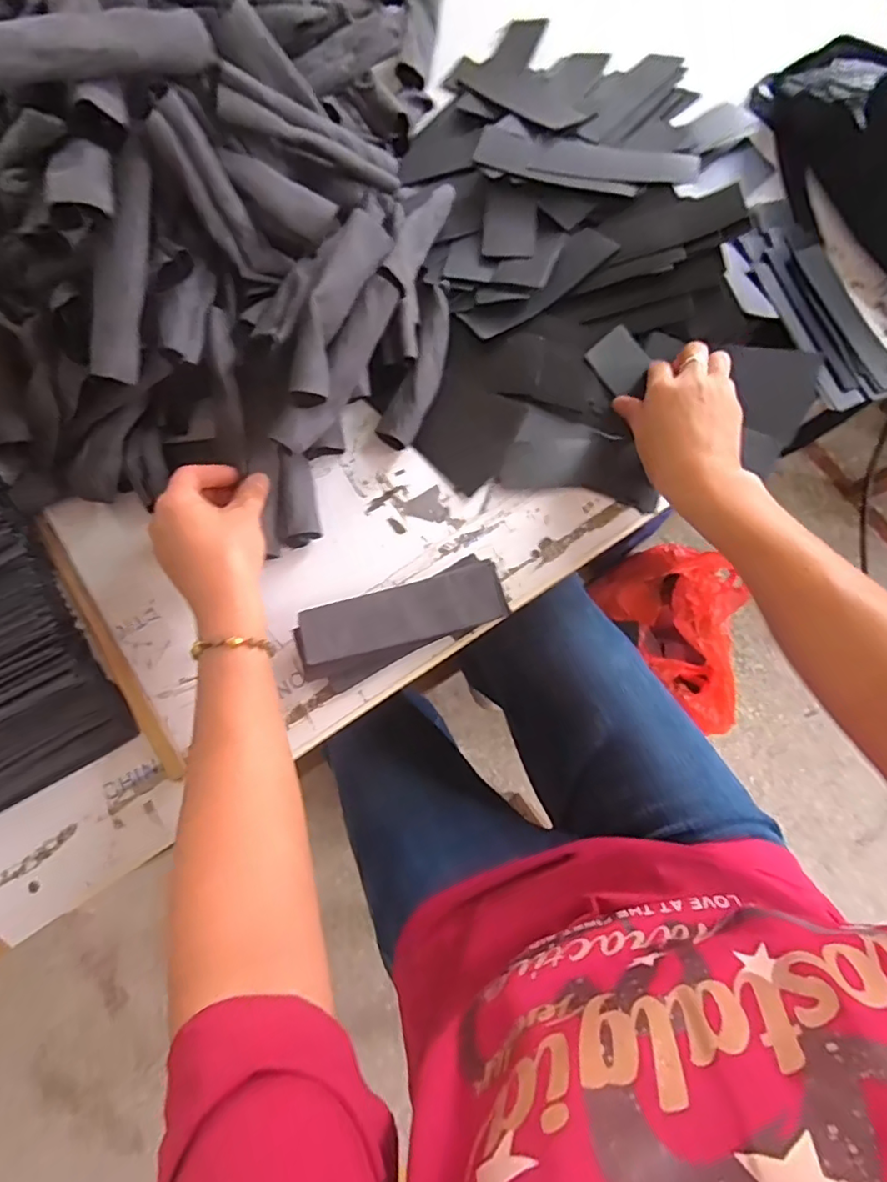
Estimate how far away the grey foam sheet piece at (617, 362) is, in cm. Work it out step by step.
Edge pixels: (597, 342), (642, 398)
Real size ~ 6.3 cm
Size in the image = sqrt((642 - 597)**2 + (398 - 342)**2) = 72 px
Focal length ~ 580 px
Depth = focal length * real size / size in the image = 580 * 6.3 / 72 = 50.8 cm
